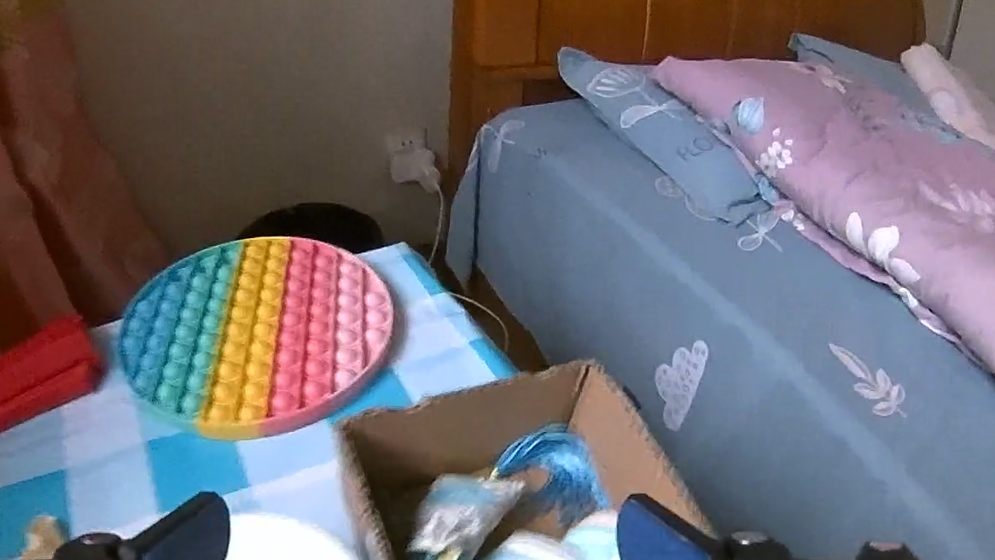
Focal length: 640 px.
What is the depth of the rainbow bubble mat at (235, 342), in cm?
42.8
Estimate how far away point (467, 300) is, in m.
1.164
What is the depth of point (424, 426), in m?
0.291
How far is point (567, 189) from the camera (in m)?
0.827
